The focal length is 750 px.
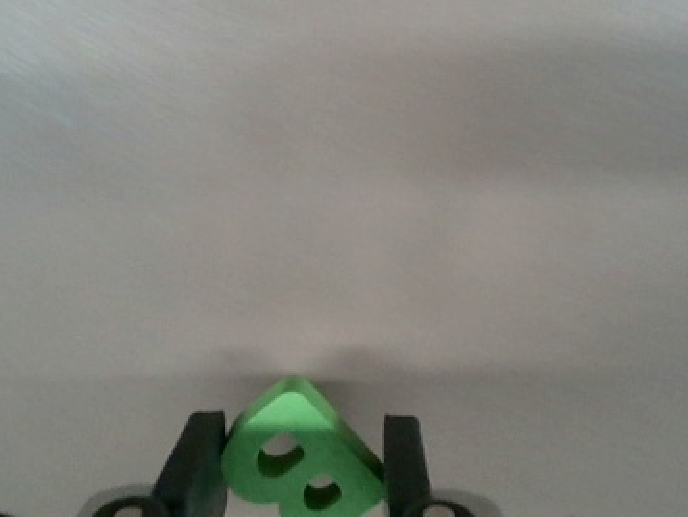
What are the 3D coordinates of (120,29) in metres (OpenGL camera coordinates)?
(-0.050, 0.051, -0.162)

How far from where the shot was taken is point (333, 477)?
0.151 metres

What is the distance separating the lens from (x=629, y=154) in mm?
163

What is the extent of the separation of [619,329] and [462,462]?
0.050 metres

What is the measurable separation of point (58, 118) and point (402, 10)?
0.081 metres

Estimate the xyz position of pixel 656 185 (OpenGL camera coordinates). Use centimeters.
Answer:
(7.0, 1.6, -16.5)

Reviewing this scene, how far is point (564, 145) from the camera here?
164mm

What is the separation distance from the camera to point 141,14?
0.161m

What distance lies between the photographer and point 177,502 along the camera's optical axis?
12.8 centimetres

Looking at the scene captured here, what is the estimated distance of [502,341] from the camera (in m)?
0.177

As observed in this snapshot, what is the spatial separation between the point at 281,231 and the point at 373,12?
0.053 metres

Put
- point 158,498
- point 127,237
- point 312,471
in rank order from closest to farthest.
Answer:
point 158,498 → point 312,471 → point 127,237

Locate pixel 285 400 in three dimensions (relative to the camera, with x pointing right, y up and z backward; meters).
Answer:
(-0.011, -0.028, -0.149)

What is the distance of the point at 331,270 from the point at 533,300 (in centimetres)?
4.7

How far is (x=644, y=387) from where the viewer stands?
17.8 centimetres

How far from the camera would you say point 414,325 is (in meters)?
0.177

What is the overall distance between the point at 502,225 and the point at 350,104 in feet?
0.144

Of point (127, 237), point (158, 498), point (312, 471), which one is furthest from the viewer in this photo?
point (127, 237)

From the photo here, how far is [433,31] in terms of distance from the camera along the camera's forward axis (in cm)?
15.8

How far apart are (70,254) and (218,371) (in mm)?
45

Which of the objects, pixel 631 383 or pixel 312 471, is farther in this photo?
pixel 631 383

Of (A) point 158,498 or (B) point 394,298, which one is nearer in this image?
(A) point 158,498

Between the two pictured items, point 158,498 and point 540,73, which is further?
point 540,73
